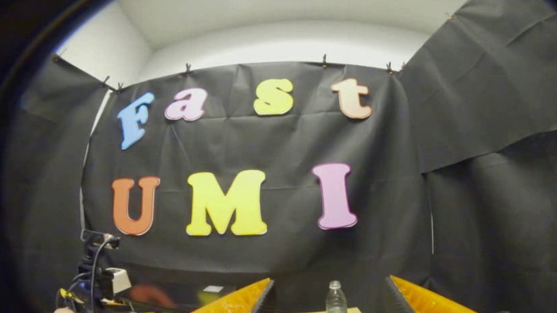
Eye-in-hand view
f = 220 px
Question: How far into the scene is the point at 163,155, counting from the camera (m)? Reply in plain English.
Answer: The depth of the point at 163,155 is 0.972 metres.

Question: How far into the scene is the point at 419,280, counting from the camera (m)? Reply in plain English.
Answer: The depth of the point at 419,280 is 0.698 metres.

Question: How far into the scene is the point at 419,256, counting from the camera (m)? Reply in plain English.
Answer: The depth of the point at 419,256 is 0.747 metres.

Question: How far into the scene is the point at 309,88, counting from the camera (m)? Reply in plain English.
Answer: The depth of the point at 309,88 is 1.150 metres.

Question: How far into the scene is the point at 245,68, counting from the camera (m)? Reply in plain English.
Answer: The depth of the point at 245,68 is 1.209 metres.

